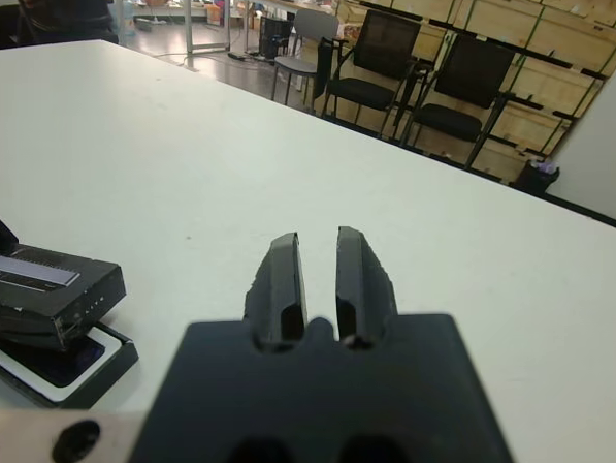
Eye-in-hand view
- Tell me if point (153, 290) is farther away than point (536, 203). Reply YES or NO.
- NO
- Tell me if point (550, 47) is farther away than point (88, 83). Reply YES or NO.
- YES
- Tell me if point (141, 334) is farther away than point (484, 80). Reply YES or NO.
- NO
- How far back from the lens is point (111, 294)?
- approximately 19.4 cm
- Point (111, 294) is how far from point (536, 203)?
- approximately 60.5 cm
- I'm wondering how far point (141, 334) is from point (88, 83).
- approximately 57.2 cm
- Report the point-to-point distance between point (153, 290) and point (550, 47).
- approximately 272.5 cm
